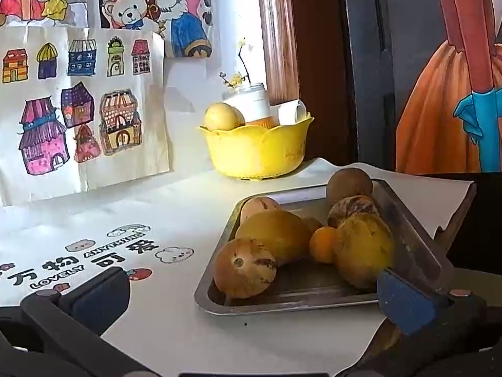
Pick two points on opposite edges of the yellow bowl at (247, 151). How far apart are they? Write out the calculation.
Real span ≈ 16.6 cm
Opposite edges: (209, 155), (304, 145)
Span in pixels = √((304 − 209)² + (155 − 145)²) = 96 px
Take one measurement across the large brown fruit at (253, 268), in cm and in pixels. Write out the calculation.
Real span ≈ 4.9 cm
Opposite edges: (214, 268), (276, 268)
Span in pixels = 276 − 214 = 62 px
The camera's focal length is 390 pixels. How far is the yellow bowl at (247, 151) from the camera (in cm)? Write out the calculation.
Depth = focal length × real span / span in pixels = 390 × 16.6 / 96 = 67.4 cm
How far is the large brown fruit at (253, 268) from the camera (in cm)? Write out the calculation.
Depth = focal length × real span / span in pixels = 390 × 4.9 / 62 = 30.8 cm
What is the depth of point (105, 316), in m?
0.10
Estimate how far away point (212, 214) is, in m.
0.52
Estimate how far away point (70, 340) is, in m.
0.07
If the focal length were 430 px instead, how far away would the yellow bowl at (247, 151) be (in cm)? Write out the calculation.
Depth = focal length × real span / span in pixels = 430 × 16.6 / 96 = 74.4 cm
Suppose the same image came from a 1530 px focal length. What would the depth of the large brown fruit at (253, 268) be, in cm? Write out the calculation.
Depth = focal length × real span / span in pixels = 1530 × 4.9 / 62 = 120.9 cm
